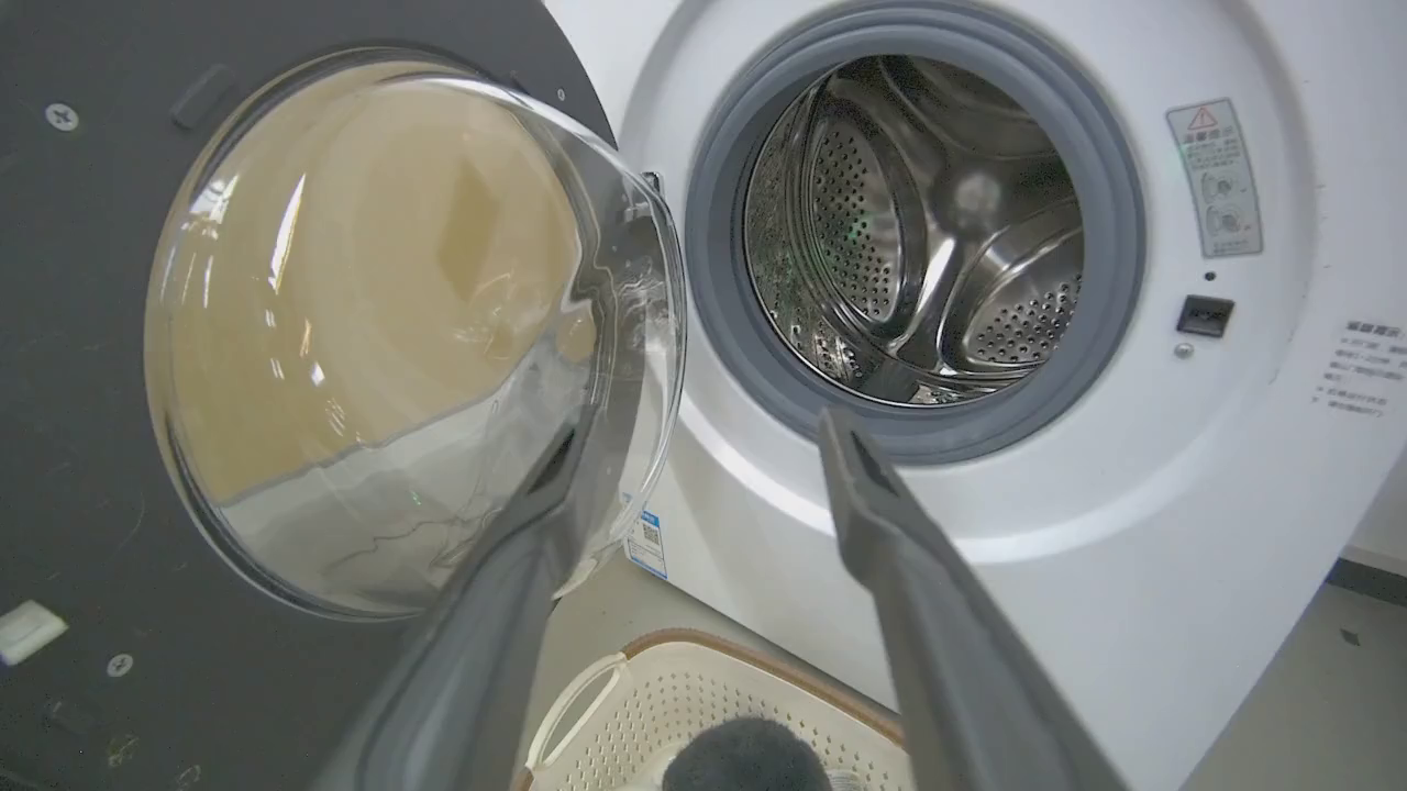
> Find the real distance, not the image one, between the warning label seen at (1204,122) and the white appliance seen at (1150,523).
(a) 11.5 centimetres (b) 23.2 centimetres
b
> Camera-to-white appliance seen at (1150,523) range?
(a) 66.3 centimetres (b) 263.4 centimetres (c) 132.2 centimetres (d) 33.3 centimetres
d
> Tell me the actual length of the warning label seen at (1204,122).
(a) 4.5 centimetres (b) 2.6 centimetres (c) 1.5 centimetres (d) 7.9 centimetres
d
